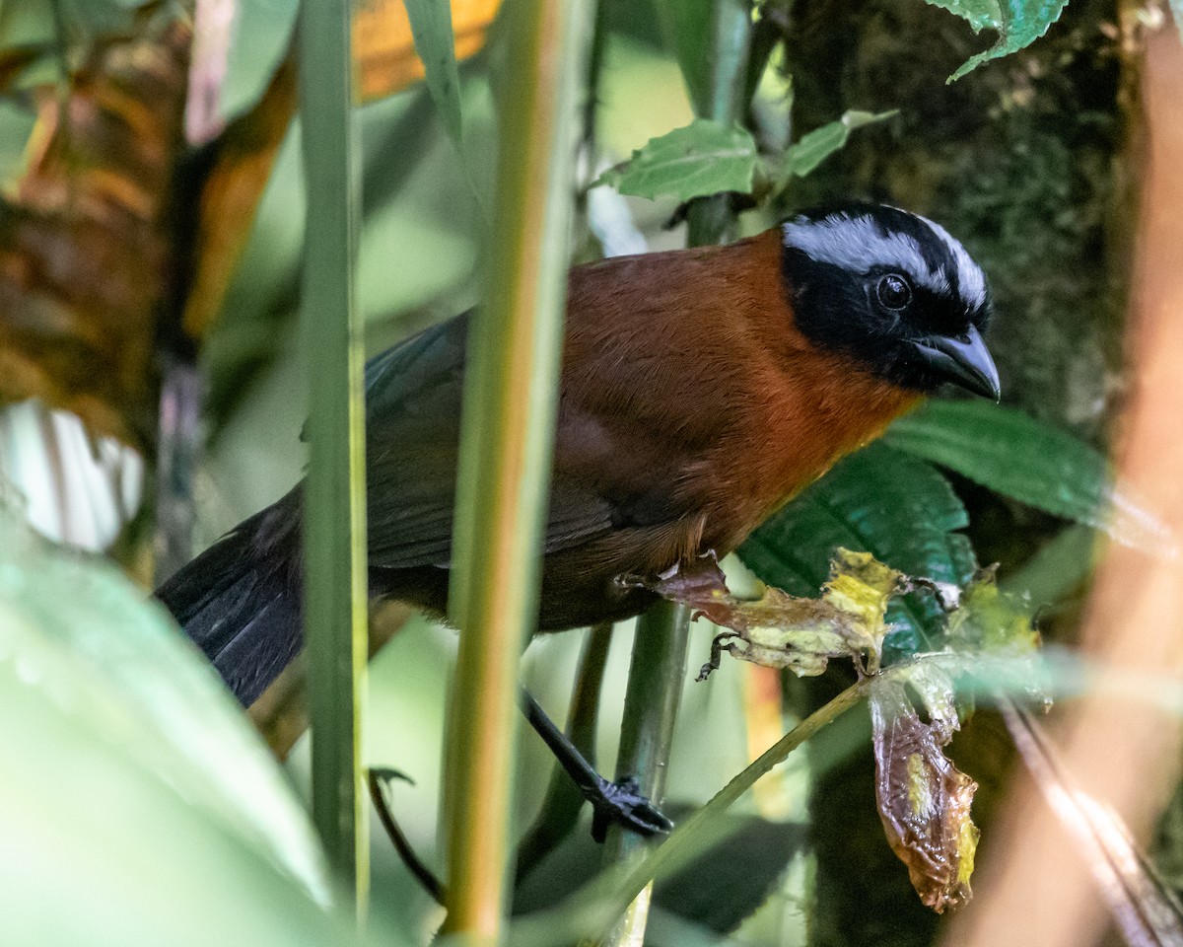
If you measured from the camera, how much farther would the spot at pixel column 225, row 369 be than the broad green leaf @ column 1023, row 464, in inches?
About 5.0 in.
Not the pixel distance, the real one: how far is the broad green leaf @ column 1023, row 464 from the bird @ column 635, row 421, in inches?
About 3.6 in.
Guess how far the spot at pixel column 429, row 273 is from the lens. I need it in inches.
About 23.2 in.
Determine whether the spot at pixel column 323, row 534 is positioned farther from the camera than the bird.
No.
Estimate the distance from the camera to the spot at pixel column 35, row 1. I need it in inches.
About 20.6 in.
